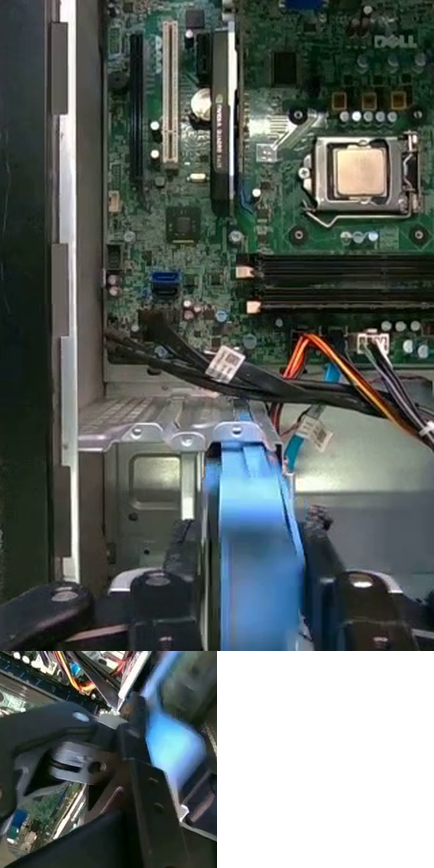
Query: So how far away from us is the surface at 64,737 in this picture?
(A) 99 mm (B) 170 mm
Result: (A) 99 mm
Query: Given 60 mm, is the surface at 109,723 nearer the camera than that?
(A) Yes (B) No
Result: (B) No
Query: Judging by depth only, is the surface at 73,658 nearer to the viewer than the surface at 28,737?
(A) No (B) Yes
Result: (A) No
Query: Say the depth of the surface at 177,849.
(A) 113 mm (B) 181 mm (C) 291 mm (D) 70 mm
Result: (D) 70 mm
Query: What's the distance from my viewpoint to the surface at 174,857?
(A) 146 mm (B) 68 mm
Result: (B) 68 mm
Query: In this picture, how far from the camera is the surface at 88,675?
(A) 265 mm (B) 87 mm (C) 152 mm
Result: (A) 265 mm
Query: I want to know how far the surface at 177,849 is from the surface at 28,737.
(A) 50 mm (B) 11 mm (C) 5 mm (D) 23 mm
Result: (A) 50 mm
